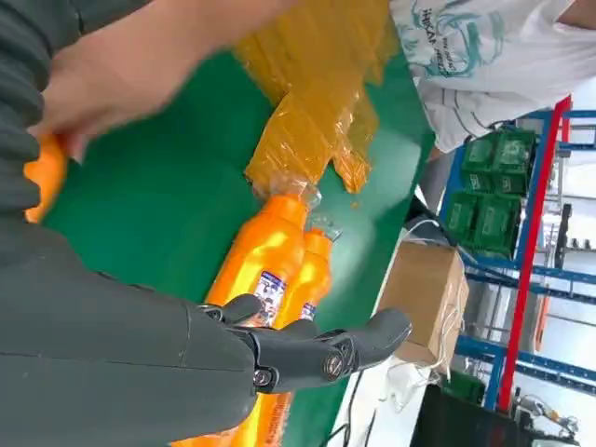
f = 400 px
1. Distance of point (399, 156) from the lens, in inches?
~31.1 in
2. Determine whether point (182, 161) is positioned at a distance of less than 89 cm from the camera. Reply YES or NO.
YES
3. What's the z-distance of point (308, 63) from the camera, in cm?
~51.5 cm
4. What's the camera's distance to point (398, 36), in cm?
~71.6 cm
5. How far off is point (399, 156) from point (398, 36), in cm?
~21.8 cm
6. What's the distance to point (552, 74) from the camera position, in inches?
~25.9 in
